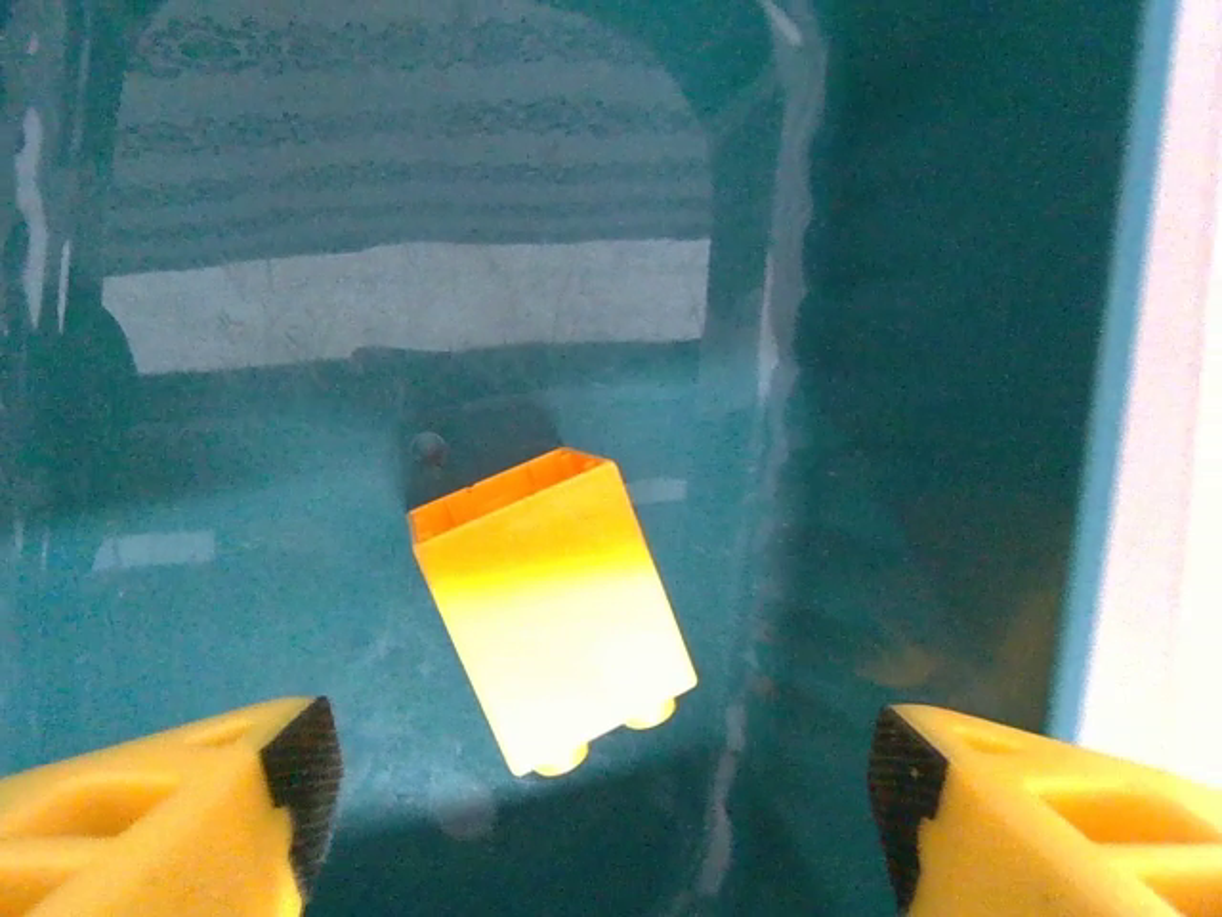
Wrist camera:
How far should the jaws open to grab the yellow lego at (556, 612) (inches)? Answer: In reality, the yellow lego at (556, 612) is 1.3 in wide.
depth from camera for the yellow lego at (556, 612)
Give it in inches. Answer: In camera coordinates, the yellow lego at (556, 612) has a depth of 4.3 in.
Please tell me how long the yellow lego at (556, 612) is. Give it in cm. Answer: The maximum extent of the yellow lego at (556, 612) is roughly 4.8 cm.
